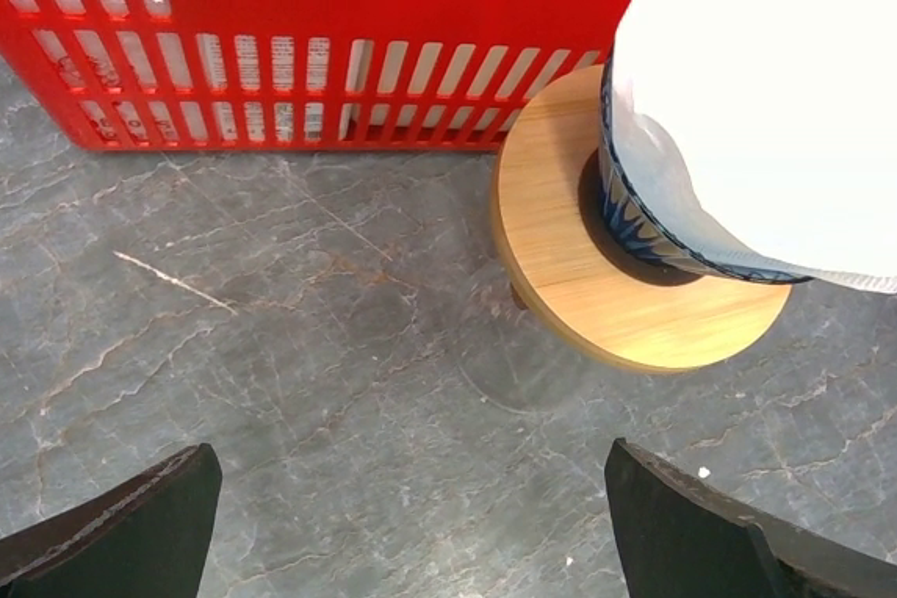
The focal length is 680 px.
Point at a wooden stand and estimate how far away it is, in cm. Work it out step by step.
Location: (656, 320)
Edges: (510, 128), (712, 362)
Span in the image = √((712 − 510)² + (362 − 128)²) = 309 px
True span ≈ 10.9 cm
Distance = focal length × true span / span in the image = 680 × 10.9 / 309 = 24.0 cm
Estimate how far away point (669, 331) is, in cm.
23.6
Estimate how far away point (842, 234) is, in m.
0.166
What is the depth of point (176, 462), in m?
0.129
